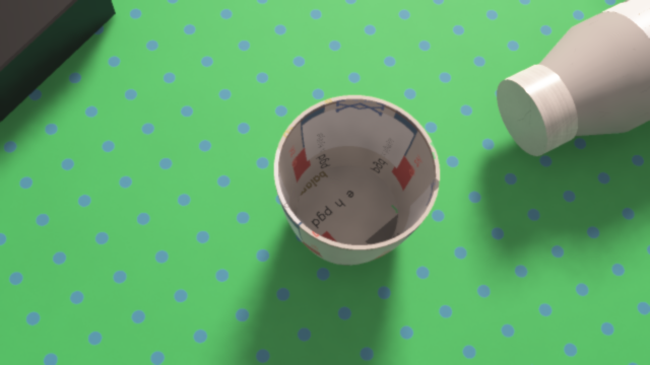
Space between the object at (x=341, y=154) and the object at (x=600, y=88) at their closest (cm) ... 4.2 centimetres
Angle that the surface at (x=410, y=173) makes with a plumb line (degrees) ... 10°
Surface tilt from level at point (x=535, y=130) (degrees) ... 90°
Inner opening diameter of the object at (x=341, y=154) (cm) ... 5.0 centimetres
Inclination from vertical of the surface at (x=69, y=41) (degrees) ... 0°
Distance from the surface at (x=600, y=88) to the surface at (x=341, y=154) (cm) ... 9.3 centimetres
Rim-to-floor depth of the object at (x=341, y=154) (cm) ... 4.2 centimetres
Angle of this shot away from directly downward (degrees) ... 21°
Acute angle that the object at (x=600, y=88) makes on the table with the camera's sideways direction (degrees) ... 28°
